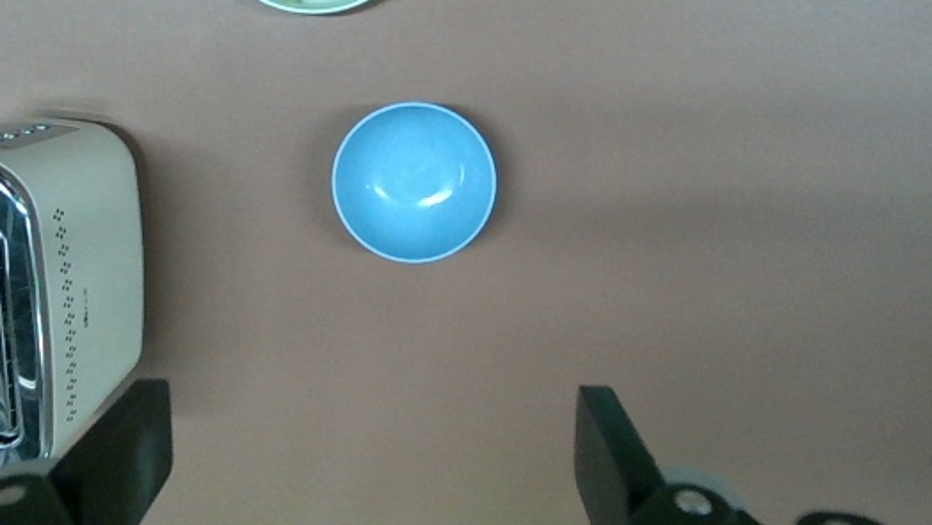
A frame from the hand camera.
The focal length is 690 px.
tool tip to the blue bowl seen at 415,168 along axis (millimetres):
446
